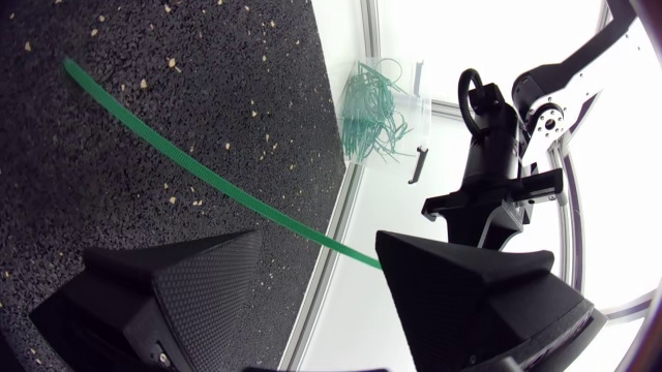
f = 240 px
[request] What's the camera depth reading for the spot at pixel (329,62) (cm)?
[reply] 36.2 cm
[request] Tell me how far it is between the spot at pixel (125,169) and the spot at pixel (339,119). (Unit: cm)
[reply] 38.1 cm
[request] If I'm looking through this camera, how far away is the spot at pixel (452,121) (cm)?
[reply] 72.2 cm
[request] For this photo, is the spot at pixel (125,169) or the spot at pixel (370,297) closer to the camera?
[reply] the spot at pixel (125,169)
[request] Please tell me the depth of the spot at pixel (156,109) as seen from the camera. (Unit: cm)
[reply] 10.0 cm
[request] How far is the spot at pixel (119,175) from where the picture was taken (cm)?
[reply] 8.4 cm
